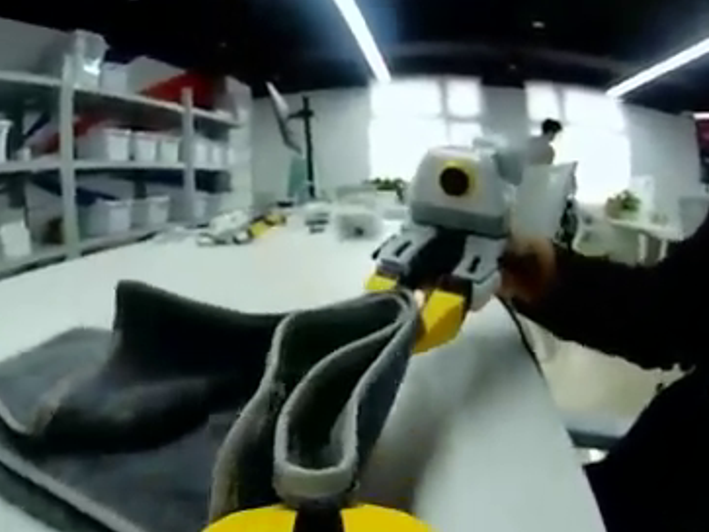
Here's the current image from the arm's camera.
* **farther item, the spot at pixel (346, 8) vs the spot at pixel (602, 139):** The spot at pixel (602, 139)
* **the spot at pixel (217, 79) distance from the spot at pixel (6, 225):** 3.73m
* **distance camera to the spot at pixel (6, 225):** 1.90m
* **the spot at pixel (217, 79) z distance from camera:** 4.90m
